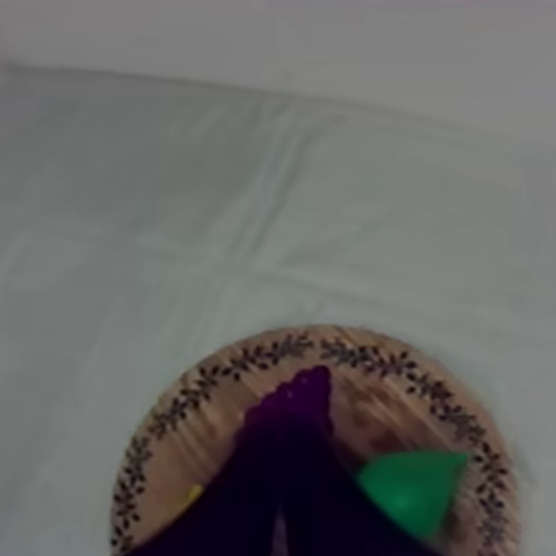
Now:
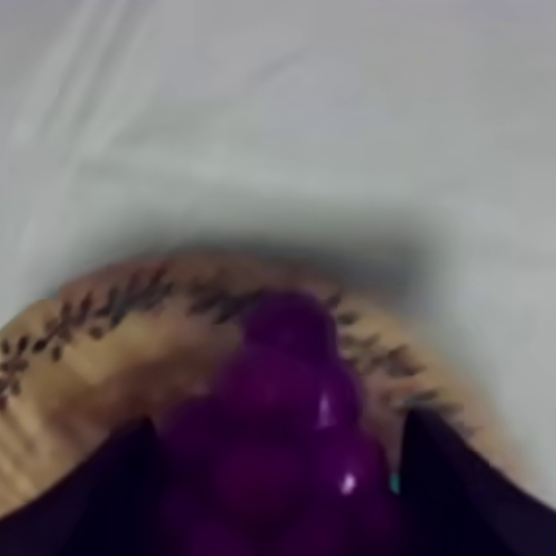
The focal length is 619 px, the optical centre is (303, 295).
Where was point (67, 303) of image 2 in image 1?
[246, 348]
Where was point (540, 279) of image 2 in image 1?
[525, 348]
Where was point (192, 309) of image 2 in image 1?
[323, 356]
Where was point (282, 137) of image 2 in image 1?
[378, 265]
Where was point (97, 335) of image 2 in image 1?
[264, 367]
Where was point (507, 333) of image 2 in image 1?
[503, 378]
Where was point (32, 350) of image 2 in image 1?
[221, 374]
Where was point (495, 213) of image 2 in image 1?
[499, 310]
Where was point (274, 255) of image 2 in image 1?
[370, 330]
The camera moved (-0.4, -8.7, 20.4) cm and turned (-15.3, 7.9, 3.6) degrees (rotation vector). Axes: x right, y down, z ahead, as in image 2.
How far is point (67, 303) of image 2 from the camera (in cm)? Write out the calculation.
Match in image 1: (246, 348)
Lens distortion: too large to triangulate
Depth by eye ≈ 27.8 cm
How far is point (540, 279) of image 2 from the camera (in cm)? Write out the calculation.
Match in image 1: (525, 348)
Lens distortion: too large to triangulate
Depth by eye ≈ 27.7 cm
